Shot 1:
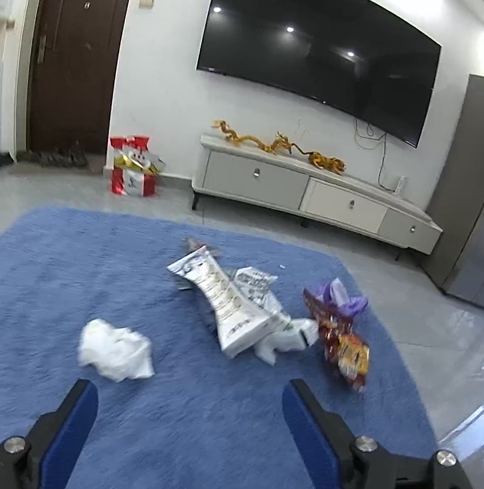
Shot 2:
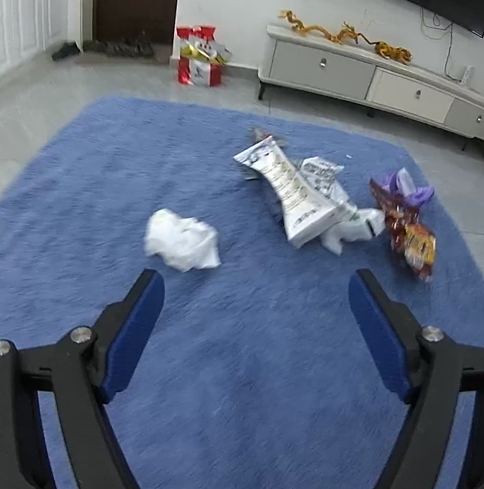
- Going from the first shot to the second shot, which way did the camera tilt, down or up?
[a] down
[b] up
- a
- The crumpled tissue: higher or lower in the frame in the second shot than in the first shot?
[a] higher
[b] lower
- a
